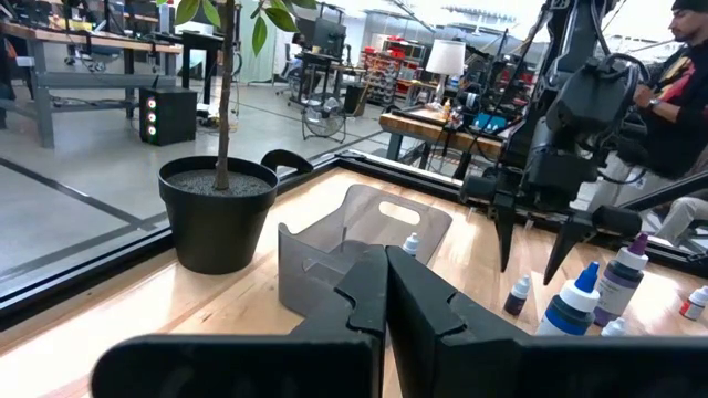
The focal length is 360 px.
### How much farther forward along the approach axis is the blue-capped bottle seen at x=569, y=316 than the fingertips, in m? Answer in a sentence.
The forward offset of the blue-capped bottle seen at x=569, y=316 from the gripper's fingertips along the approach axis is 0.157 metres.

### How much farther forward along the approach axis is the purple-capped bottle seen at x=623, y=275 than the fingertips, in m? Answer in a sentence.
The forward offset of the purple-capped bottle seen at x=623, y=275 from the gripper's fingertips along the approach axis is 0.259 metres.

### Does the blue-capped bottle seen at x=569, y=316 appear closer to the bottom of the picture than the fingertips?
Yes.

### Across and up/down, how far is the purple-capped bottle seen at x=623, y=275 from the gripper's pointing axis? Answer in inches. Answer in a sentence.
In the gripper's own frame, pointing the fingers straight at the purple-capped bottle seen at x=623, y=275 calls for a shift of 11.6 inches to the right and 6.4 inches down.

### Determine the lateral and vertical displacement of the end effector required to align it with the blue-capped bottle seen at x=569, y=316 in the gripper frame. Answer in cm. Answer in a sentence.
Aligning the claw with the blue-capped bottle seen at x=569, y=316 in the gripper's frame takes 17.1 centimetres to the right and 14.0 centimetres down.

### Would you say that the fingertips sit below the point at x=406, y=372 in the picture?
No.

